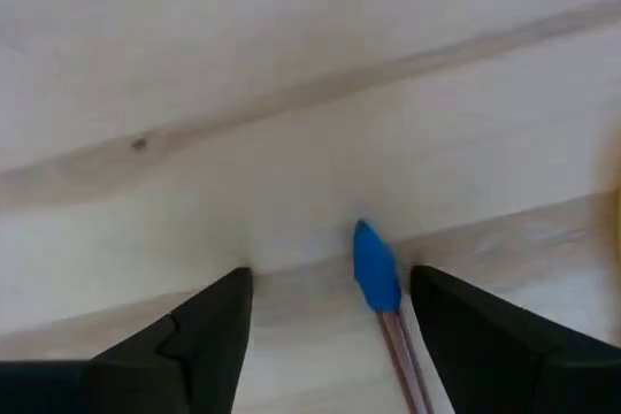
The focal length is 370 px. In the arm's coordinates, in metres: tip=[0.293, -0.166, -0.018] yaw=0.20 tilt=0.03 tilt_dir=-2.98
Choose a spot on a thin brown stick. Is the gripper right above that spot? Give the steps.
Thin brown stick: at (378, 276)
Spot straight below the gripper: (328, 275)
Error right in the picture: about 0.013 m
Error up in the picture: about 0.003 m
Picture right, in the arm's axes = (cos(yaw), sin(yaw)) = (cos(0.20), sin(0.20)) = (0.980, 0.199)
Picture up, in the arm's axes = (-sin(yaw), cos(yaw)) = (-0.199, 0.980)
Move = error right * picture right + error up * picture up = 0.013 * (0.980, 0.199) + 0.003 * (-0.199, 0.980) = (0.012, 0.006) m
New position = tip + move = (0.293, -0.166) + (0.012, 0.006) = (0.305, -0.160) m
Length of the move = sqrt(0.012^2 + 0.006^2) = 0.013 m
Lined up (within 0.02 m)? 0.013 < 0.02, so yes
